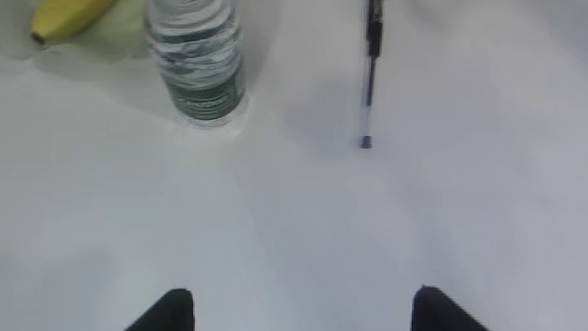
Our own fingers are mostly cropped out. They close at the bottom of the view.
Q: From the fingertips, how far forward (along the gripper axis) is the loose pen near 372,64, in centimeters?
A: Still 32.6 centimeters.
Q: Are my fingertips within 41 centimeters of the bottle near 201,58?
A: yes
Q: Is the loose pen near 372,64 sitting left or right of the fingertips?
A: Right.
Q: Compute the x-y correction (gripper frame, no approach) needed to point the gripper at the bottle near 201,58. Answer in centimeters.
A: To center the bottle near 201,58 on the tool axis, the gripper moves 6.0 centimeters left and 4.5 centimeters up.
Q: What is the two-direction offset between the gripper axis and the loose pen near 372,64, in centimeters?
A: It's 6.2 centimeters right and 2.9 centimeters up in the gripper's frame.
